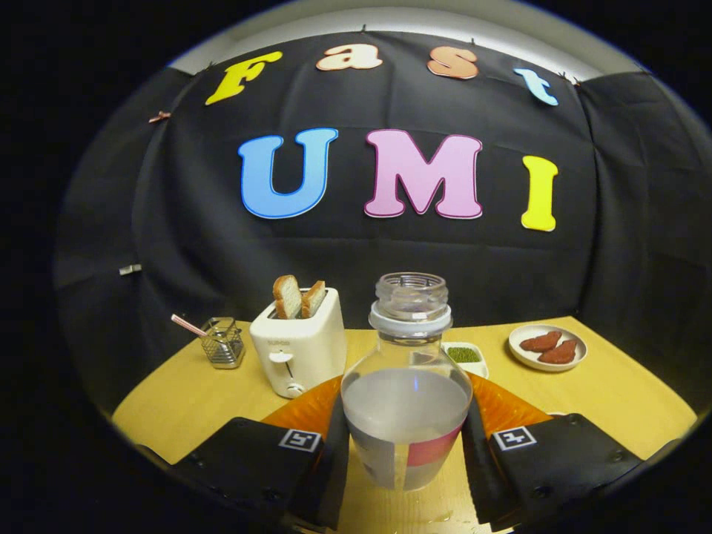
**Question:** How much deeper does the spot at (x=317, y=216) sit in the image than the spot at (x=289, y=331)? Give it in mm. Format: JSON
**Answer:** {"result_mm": 343}

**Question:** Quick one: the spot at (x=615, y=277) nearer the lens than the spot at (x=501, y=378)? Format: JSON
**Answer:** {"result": false}

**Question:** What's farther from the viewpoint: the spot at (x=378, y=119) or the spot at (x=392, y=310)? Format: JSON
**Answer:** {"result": "spot at (x=378, y=119)"}

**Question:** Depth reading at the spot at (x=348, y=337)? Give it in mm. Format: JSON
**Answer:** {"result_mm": 603}

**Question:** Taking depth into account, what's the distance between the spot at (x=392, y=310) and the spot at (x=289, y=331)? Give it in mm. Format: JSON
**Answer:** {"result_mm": 268}

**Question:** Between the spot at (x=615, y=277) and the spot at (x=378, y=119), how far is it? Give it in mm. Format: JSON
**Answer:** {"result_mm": 1091}

